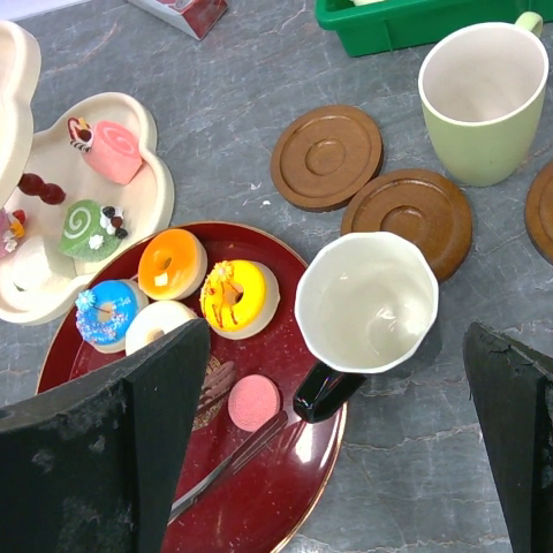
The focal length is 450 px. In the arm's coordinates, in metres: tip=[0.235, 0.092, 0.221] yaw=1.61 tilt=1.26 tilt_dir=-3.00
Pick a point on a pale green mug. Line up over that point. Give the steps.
Pale green mug: pixel (484, 75)
Spot straight below the gripper: (421, 394)
Gap right in the image ≈ 0.072 m
Gap up in the image ≈ 0.221 m
Image right, in the arm's axes = (cos(yaw), sin(yaw)) = (cos(1.61), sin(1.61)) = (-0.039, 0.999)
Image up, in the arm's axes = (-sin(yaw), cos(yaw)) = (-0.999, -0.039)
Move = gap right * image right + gap up * image up = 0.072 * (-0.039, 0.999) + 0.221 * (-0.999, -0.039) = (-0.224, 0.063) m
Goal = tip + move = (0.235, 0.092) + (-0.224, 0.063) = (0.011, 0.155) m
Length of the move = sqrt((-0.224)^2 + 0.063^2) = 0.233 m
Lined up already (within 0.02 m)? 0.233 >= 0.02, so no
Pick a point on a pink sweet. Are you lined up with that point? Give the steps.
Pink sweet: pixel (113, 156)
Spot straight below the gripper: (421, 394)
Gap right in the image ≈ -0.297 m
Gap up in the image ≈ 0.250 m
Image right, in the arm's axes = (cos(yaw), sin(yaw)) = (cos(1.61), sin(1.61)) = (-0.039, 0.999)
Image up, in the arm's axes = (-sin(yaw), cos(yaw)) = (-0.999, -0.039)
Move = gap right * image right + gap up * image up = -0.297 * (-0.039, 0.999) + 0.250 * (-0.999, -0.039) = (-0.238, -0.306) m
Goal = tip + move = (0.235, 0.092) + (-0.238, -0.306) = (-0.003, -0.214) m
Length of the move = sqrt((-0.238)^2 + (-0.306)^2) = 0.388 m
Lined up (within 0.02 m)? 0.388 >= 0.02, so no
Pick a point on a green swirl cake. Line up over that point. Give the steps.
Green swirl cake: pixel (92, 235)
Spot straight below the gripper: (421, 394)
Gap right in the image ≈ -0.306 m
Gap up in the image ≈ 0.160 m
Image right, in the arm's axes = (cos(yaw), sin(yaw)) = (cos(1.61), sin(1.61)) = (-0.039, 0.999)
Image up, in the arm's axes = (-sin(yaw), cos(yaw)) = (-0.999, -0.039)
Move = gap right * image right + gap up * image up = -0.306 * (-0.039, 0.999) + 0.160 * (-0.999, -0.039) = (-0.148, -0.312) m
Goal = tip + move = (0.235, 0.092) + (-0.148, -0.312) = (0.087, -0.220) m
Length of the move = sqrt((-0.148)^2 + (-0.312)^2) = 0.345 m
Lined up already (within 0.02 m)? 0.345 >= 0.02, so no
